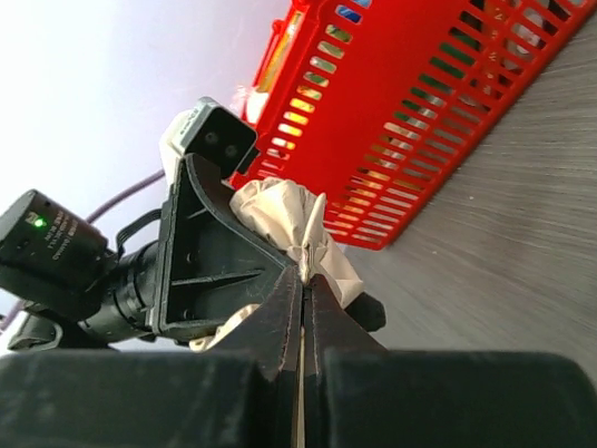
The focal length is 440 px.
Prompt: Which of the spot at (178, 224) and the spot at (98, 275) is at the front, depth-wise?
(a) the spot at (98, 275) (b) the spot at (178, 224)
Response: (b)

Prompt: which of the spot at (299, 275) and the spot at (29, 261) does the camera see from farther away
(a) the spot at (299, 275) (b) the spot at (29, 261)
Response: (b)

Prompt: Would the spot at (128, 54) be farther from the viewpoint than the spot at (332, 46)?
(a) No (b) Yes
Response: (b)

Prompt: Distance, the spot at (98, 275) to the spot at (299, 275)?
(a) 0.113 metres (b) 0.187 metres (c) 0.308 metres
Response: (b)

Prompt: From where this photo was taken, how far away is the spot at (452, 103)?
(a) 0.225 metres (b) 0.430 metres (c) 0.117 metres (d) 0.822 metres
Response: (b)

